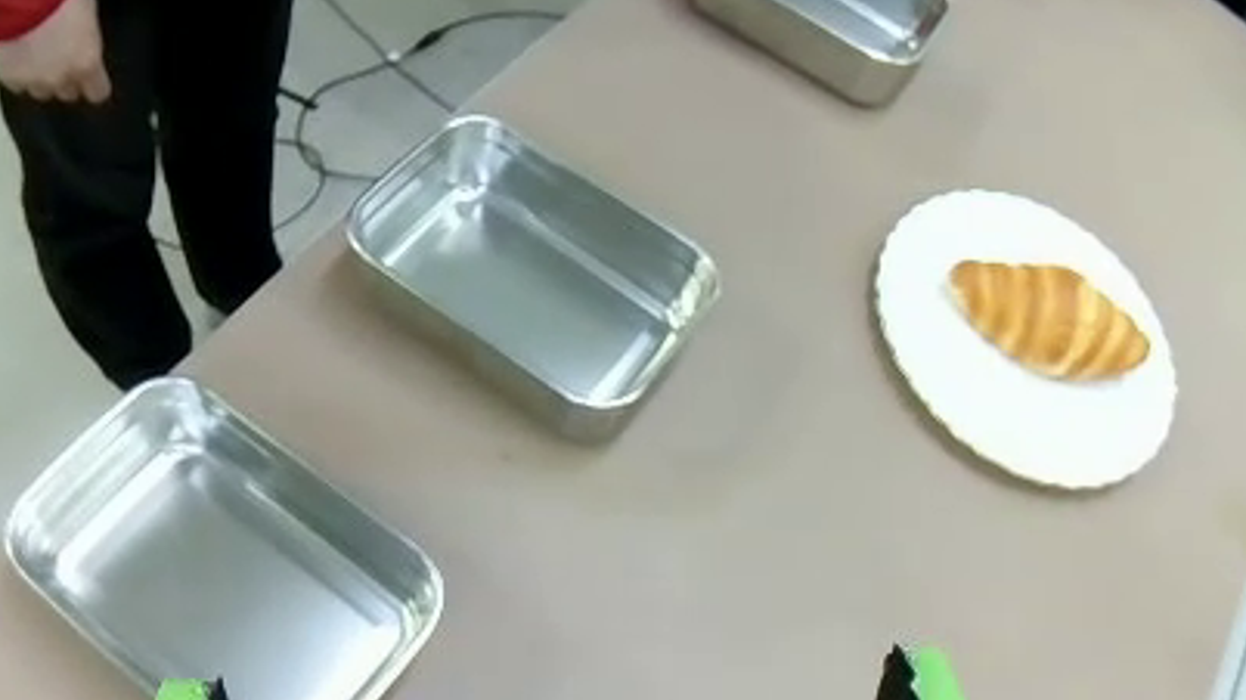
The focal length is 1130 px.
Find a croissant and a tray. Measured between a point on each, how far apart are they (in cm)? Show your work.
Croissant: at (1042, 317), depth ≈ 63.6 cm
Tray: at (181, 537), depth ≈ 54.6 cm
Gap in the image plane ≈ 51.2 cm
Depth gap = 63.6 - 54.6 = 9.0 cm
Distance = √(gap in the image plane² + depth gap²) = √(51.2² + 9.0²) = 52.0 cm
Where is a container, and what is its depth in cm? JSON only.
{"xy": [869, 1], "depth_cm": 81.0}
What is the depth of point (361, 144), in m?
1.868
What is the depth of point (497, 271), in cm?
64.8
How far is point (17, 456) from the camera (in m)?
1.529
